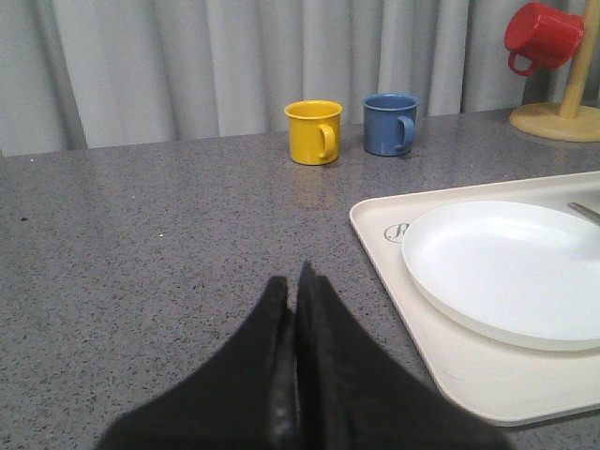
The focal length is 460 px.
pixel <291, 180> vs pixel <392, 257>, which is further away pixel <291, 180>
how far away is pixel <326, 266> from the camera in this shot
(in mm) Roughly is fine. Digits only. 411
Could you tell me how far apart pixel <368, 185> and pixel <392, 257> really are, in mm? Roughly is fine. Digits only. 154
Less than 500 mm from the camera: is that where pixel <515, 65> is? No.
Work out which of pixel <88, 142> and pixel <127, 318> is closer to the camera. pixel <127, 318>
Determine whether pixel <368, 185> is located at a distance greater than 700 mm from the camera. No.
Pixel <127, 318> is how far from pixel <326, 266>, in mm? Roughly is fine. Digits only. 170
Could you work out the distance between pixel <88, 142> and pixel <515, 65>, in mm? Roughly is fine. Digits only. 643
